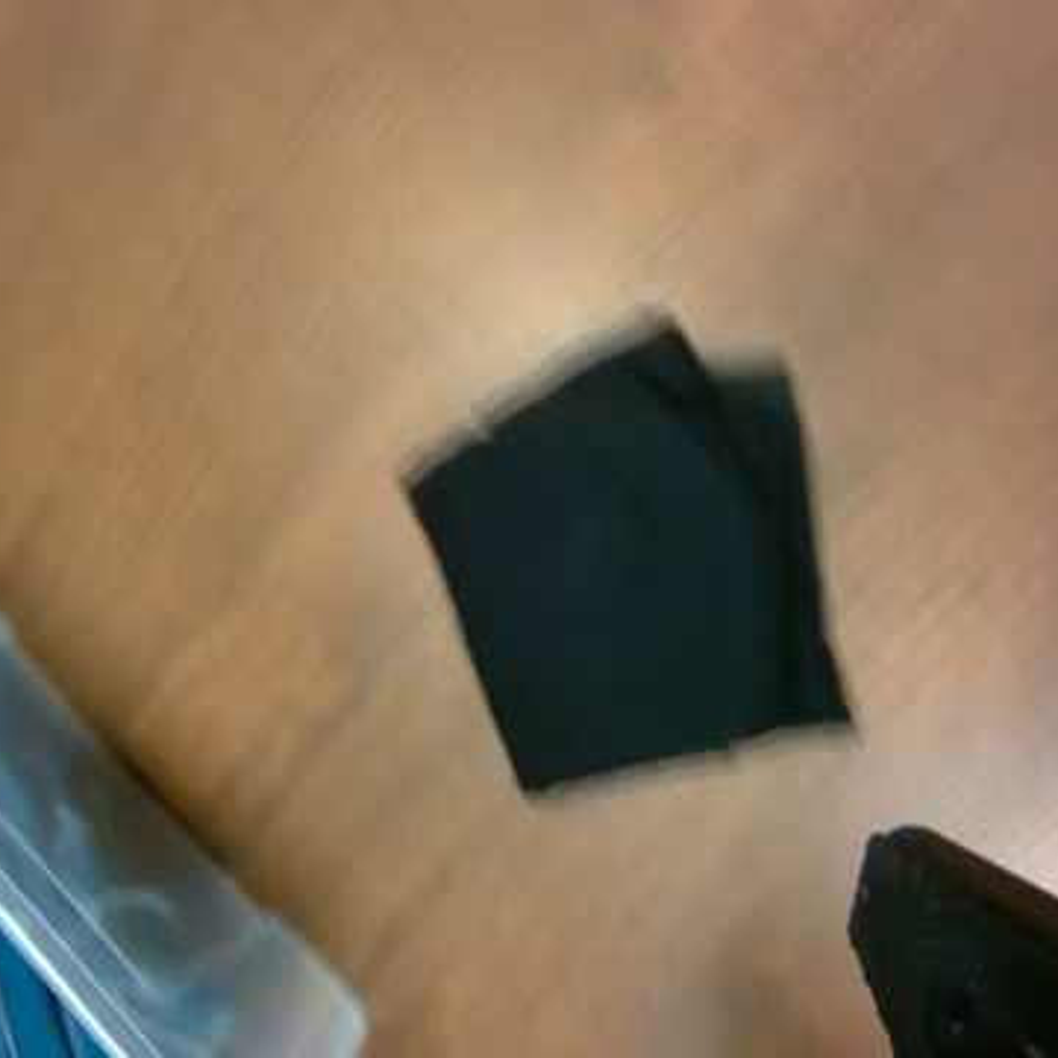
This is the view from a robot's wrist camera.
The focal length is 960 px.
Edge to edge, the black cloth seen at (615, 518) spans 15.2 cm.
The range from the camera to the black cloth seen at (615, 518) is 39.2 cm.
